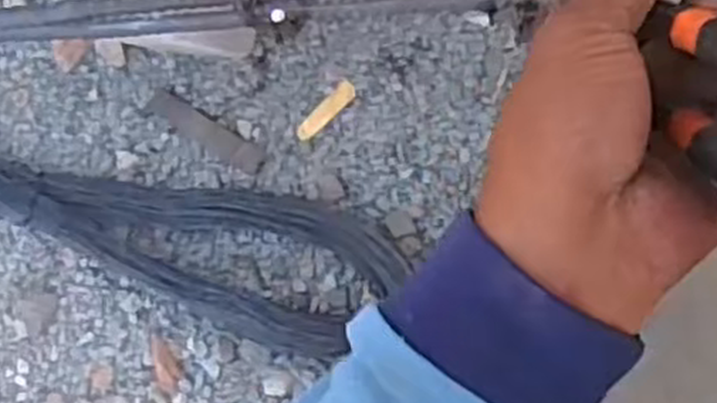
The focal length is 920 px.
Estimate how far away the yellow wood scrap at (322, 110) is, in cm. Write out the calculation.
Opposite edges: (353, 84), (299, 140)
Actual size ≈ 5.9 cm
Size in pixels = √((353 − 299)² + (140 − 84)²) = 78 px
Distance = focal length × actual size ÷ size in pixels = 920 × 5.9 ÷ 78 = 69.6 cm
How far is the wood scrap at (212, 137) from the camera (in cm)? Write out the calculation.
Opposite edges: (151, 97), (261, 166)
Actual size ≈ 10.2 cm
Size in pixels = √((261 − 151)² + (166 − 97)²) = 130 px
Distance = focal length × actual size ÷ size in pixels = 920 × 10.2 ÷ 130 = 72.2 cm
